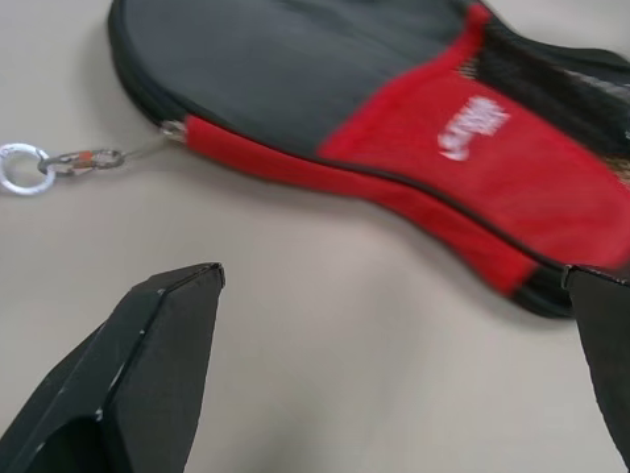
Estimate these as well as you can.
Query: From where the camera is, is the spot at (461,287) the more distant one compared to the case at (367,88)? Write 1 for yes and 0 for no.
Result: 0
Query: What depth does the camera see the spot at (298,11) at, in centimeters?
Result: 26.1
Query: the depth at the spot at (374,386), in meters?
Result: 0.166
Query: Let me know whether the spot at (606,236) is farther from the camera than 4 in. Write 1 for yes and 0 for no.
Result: 1
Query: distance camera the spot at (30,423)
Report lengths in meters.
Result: 0.060
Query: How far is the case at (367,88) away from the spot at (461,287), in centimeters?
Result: 10.2
